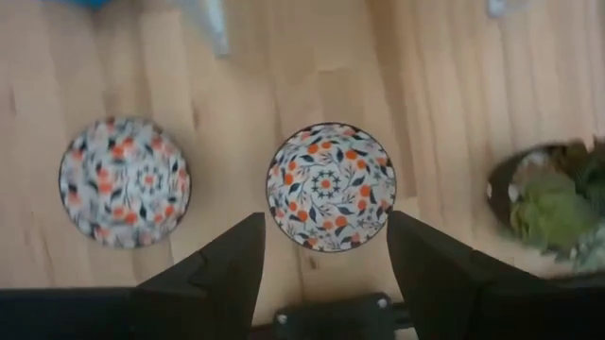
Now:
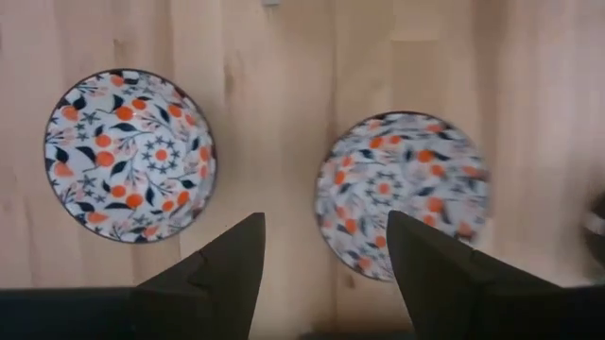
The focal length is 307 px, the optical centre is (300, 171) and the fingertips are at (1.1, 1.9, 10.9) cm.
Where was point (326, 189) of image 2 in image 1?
[277, 188]
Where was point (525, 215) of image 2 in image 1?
[440, 191]
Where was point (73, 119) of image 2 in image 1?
[79, 160]
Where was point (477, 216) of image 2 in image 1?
[391, 194]
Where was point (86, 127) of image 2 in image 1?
[89, 165]
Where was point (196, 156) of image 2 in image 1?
[176, 177]
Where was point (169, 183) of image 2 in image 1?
[157, 201]
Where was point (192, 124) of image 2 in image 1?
[170, 152]
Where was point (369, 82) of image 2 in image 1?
[303, 104]
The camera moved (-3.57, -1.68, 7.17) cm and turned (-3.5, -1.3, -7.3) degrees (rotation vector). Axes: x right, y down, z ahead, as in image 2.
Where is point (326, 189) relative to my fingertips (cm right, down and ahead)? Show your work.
Match in image 1: (277, 188)
Lens distortion: small
Without the rotation = (277, 188) rotated by (3.5, 1.3, 7.3) degrees = (283, 167)
Disparity in x = 283 − 326 = -43 px
Pixels from centre = 283 − 300 = -17 px
Depth = (focal length × move right − pixels from centre × move ahead) ÷ disparity = (307 × (-3.57) − (-17) × 7.17) ÷ (-43) = (-1095.99 − (-121.89)) ÷ (-43) = -974.1 ÷ (-43) = 22.7 cm
Right of the camera = (x − centre x) × depth ÷ focal length = (326 − 300) × 22.7 ÷ 307 = 1.9 cm
Down from the camera = (y − centre y) × depth ÷ focal length = (189 − 171) × 22.7 ÷ 307 = 1.3 cm
From the fingertips = (right, down, depth) − fingertips = (1.9, 1.3, 22.7) − (1.1, 1.9, 10.9) = (0.8, -0.6, 11.8) cm
Would closing now pinch that exact spot? no
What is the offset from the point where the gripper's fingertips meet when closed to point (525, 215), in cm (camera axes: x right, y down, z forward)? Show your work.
Match in image 1: (440, 191)
Lens distortion: small
Without the rotation = (440, 191) rotated by (3.5, 1.3, 7.3) degrees = (445, 191)
Disparity in x = 445 − 525 = -80 px
Pixels from centre = 445 − 300 = 145 px
Depth = (focal length × move right − pixels from centre × move ahead) ÷ disparity = (307 × (-3.57) − 145 × 7.17) ÷ (-80) = (-1095.99 − 1039.65) ÷ (-80) = -2135.64 ÷ (-80) = 26.7 cm
Right of the camera ≈ 19.8 cm
Down from the camera ≈ 3.9 cm
From the fingertips = (right, down, depth) − fingertips = (19.8, 3.9, 26.7) − (1.1, 1.9, 10.9) = (18.7, 2.0, 15.8) cm
Would closing now pinch that exact spot? no
